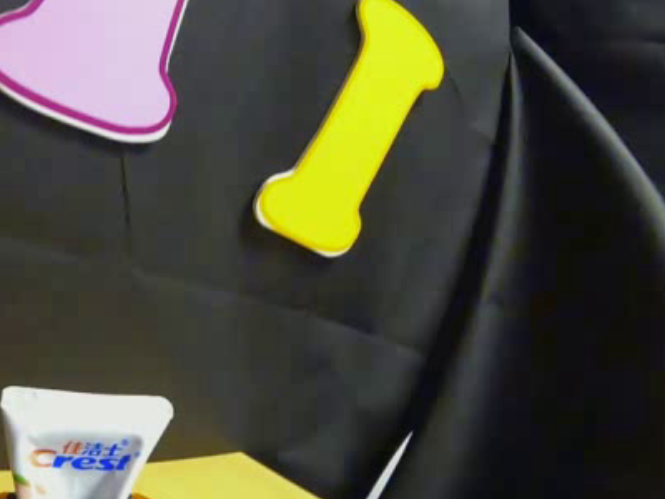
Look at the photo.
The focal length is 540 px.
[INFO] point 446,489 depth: 0.728 m
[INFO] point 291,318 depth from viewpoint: 0.552 m
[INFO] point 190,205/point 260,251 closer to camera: point 190,205
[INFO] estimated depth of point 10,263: 0.282 m
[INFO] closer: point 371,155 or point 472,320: point 371,155
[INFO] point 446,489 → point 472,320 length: 0.280 m
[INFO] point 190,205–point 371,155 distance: 0.244 m
